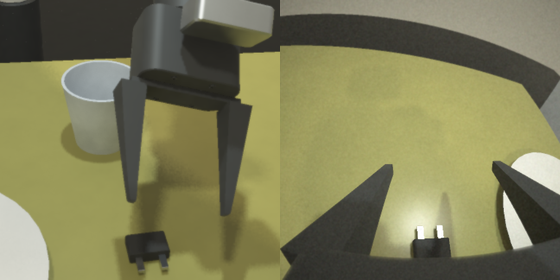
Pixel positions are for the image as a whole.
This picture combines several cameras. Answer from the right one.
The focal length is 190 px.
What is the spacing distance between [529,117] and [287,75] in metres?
0.578

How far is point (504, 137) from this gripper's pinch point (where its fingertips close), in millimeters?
249

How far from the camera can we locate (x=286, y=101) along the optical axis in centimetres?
27.5

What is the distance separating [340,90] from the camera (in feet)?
1.063

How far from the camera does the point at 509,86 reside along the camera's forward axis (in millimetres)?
505

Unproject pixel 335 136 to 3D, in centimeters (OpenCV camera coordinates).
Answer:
(-12.1, -0.5, 25.3)

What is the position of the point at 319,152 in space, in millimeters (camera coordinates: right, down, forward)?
(-136, 17, 229)

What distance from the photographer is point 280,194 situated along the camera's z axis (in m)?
0.177

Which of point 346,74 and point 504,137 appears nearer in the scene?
point 504,137

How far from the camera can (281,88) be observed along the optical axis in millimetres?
296

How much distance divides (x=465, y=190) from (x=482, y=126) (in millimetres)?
149

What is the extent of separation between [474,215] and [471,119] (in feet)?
0.623

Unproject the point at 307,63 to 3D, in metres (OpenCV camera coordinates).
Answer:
(-0.270, -0.183, 0.369)

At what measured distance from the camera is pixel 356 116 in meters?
0.288

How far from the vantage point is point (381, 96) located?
1.101 feet

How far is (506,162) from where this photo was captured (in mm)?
292

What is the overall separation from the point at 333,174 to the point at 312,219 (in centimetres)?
6.2

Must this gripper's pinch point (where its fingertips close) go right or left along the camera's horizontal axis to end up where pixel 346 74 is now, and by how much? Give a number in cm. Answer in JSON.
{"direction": "left", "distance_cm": 17.2}

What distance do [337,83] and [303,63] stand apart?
0.461ft

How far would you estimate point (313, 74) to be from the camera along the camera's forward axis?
34.3 cm

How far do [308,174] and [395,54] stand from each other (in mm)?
389
